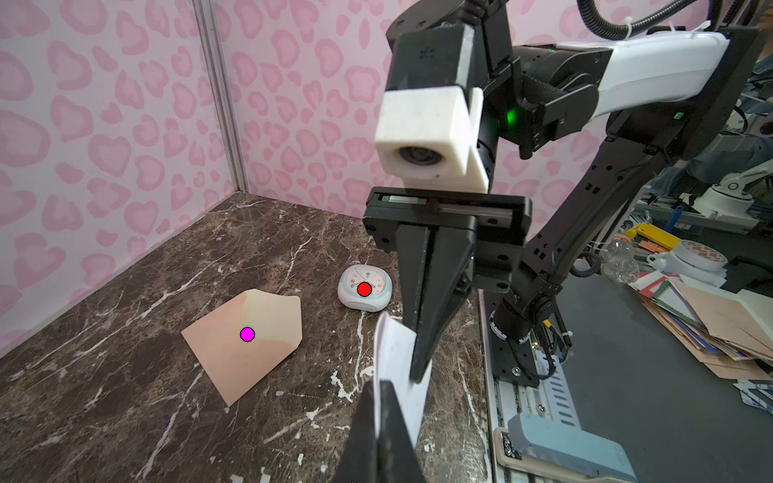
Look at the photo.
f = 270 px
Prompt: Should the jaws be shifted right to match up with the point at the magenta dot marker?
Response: no

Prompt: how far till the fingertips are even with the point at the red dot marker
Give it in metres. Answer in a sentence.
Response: I'd say 0.360 m.

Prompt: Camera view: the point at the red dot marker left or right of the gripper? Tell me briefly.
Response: Going by the photo, left.

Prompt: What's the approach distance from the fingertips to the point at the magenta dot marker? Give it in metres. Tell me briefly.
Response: Estimated 0.278 m.

